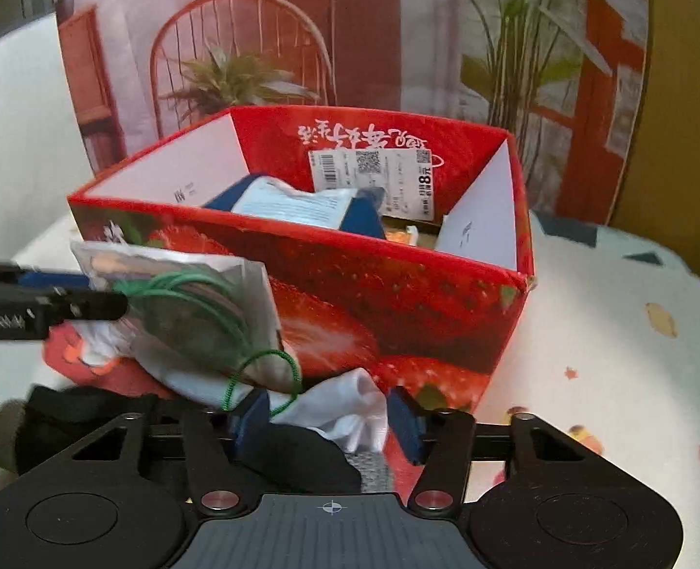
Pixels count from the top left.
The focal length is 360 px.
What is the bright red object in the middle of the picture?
It is an open box with red sides and a pale interior on the left and right.

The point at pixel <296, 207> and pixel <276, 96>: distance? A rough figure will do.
17in

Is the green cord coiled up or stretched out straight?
Coiled in loops

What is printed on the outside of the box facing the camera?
It has large pictures of strawberries on it.

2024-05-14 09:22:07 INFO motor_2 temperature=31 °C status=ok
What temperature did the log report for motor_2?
31 °C

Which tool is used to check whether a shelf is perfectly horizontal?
A spirit level

